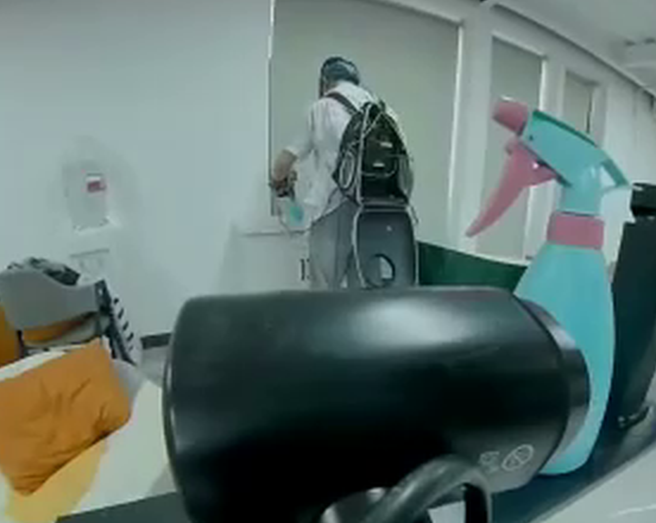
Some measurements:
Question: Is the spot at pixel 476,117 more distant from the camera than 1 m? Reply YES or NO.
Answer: YES

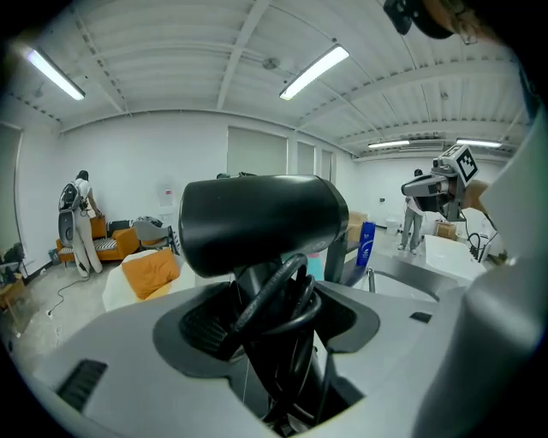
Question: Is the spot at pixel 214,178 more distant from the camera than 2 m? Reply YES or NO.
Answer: YES

